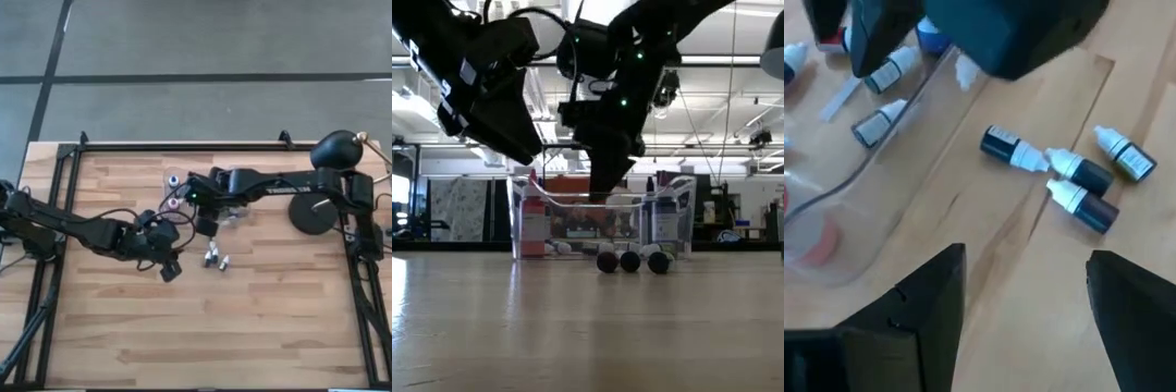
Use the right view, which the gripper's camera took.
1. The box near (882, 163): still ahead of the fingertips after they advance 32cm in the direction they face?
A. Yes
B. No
B
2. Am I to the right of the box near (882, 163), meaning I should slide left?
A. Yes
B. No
A
